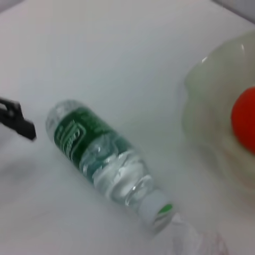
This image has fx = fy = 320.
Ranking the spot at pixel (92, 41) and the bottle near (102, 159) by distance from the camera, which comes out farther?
The spot at pixel (92, 41) is farther.
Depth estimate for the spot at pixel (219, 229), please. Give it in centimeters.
Estimated at 31.0 cm.
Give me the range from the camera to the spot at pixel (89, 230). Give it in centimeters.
Close to 33.7 cm.
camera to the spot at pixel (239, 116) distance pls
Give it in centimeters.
Estimated at 33.0 cm.
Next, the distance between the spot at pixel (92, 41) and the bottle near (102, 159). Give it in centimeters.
27.1 cm
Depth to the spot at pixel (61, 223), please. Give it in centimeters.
Somewhere near 34.8 cm.
